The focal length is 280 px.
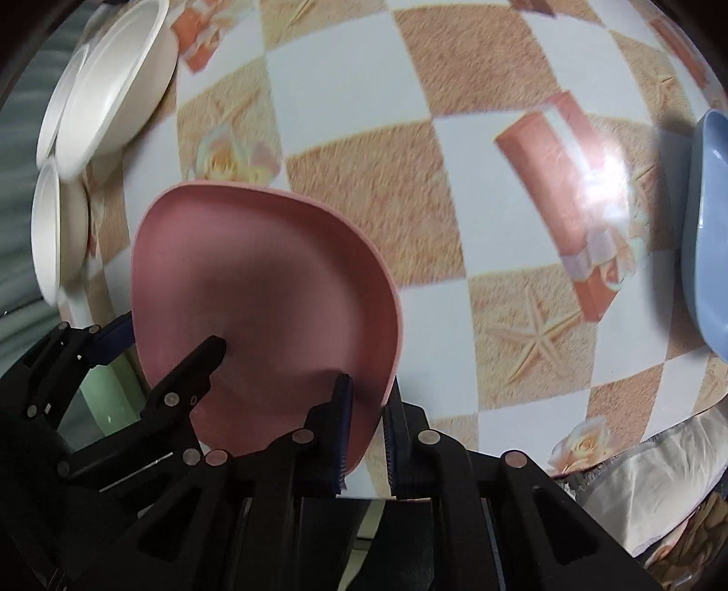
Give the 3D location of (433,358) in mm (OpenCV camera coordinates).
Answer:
(39, 28, 157)

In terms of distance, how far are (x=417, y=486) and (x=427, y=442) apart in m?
0.013

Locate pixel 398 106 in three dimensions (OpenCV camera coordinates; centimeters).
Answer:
(1.7, -10.3, 11.5)

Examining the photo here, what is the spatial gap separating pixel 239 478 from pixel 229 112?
19.1cm

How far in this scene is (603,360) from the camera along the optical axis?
5.26 inches

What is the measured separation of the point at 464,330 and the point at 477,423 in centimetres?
6.9

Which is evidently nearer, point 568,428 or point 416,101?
point 416,101

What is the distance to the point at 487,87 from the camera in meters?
0.101

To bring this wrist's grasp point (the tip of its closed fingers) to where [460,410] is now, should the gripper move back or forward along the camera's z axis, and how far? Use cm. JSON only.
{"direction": "forward", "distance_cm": 3.6}

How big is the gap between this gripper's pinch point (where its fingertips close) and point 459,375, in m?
0.061

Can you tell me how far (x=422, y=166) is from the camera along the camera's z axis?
0.124 meters

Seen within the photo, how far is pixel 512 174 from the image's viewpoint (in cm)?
11.5

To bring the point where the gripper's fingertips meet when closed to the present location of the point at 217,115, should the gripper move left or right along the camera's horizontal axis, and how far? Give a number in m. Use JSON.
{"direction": "left", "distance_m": 0.098}

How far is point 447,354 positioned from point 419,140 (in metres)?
0.117

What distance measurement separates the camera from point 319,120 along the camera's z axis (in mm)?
125

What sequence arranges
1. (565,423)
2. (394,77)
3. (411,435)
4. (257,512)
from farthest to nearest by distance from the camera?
(565,423) → (394,77) → (411,435) → (257,512)

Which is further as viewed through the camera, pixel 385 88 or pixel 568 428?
pixel 568 428

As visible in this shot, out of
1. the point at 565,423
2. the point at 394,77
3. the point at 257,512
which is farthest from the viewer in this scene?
the point at 565,423

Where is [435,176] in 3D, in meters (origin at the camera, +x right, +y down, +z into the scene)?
(0.035, -0.065, 0.125)

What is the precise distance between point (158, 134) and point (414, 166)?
0.197 metres

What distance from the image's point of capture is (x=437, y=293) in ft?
0.474

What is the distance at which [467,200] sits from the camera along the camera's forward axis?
125 millimetres

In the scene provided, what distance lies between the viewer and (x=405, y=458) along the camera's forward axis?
0.233 feet

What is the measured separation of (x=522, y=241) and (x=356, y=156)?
0.314 ft

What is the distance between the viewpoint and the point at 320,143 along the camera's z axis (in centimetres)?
12.9

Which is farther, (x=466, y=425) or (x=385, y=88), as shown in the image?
(x=466, y=425)

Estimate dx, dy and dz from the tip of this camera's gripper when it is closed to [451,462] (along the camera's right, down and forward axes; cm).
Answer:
(2.1, 0.4, -6.6)
